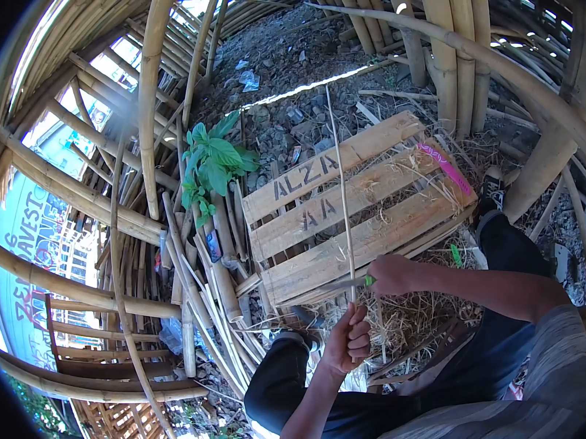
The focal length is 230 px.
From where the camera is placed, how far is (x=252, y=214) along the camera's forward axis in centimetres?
66.5

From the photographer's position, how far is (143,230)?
1.21m

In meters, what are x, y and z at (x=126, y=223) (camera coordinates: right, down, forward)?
(-1.036, 0.032, 1.110)

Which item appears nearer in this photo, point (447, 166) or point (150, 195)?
point (447, 166)

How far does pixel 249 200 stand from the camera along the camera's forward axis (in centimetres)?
69.2

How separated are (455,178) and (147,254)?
73.12 inches

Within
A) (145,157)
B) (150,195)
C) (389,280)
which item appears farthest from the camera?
(150,195)

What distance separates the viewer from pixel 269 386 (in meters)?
0.40

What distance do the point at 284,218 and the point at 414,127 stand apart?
45.5cm

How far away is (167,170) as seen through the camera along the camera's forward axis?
5.519 ft

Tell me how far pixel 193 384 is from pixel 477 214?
164.5cm

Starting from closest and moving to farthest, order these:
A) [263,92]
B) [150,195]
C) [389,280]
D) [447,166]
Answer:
[389,280] → [447,166] → [150,195] → [263,92]

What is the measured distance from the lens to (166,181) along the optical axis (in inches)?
62.08

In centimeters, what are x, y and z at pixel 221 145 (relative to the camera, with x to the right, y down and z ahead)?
(-35.7, -36.0, 102.2)

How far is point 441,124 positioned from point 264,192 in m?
0.79

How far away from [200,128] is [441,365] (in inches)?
56.52

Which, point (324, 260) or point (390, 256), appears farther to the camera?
point (324, 260)

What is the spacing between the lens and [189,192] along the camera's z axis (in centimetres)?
116.1

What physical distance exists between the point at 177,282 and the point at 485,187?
1492 mm

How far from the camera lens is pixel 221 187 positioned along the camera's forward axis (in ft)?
3.67

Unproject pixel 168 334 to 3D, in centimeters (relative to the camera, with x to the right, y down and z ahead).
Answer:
(-85.8, 77.3, 120.2)

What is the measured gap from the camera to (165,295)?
1.36 meters
